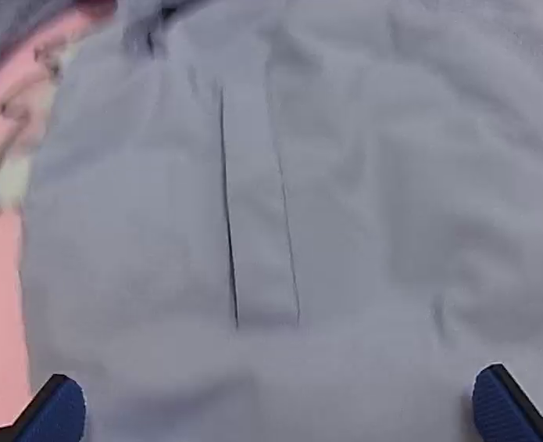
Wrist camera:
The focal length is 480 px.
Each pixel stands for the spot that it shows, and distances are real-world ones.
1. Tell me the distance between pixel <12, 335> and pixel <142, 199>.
0.087 metres or so.
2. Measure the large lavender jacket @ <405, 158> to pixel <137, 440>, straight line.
Approximately 0.138 metres.
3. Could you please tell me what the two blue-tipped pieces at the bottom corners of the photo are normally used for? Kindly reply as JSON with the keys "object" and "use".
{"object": "gripper fingers", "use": "grasping and holding things"}
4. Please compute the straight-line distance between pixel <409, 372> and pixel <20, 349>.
Best guess: 0.157 metres.
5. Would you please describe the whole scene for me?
The view looks down on a greyish fabric item that fills most of the picture, with soft wrinkles and a narrow strip running down its middle. Some pink and pale patterned material shows along the left edge. The tips of two dark blue fingers appear in the bottom corners.
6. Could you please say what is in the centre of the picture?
It is a piece of grey fabric, apparently a garment, with a narrow placket-like strip.
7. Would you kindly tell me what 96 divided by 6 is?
96 divided by 6 is 16.
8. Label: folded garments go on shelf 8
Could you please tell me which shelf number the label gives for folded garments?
The label gives shelf 8.
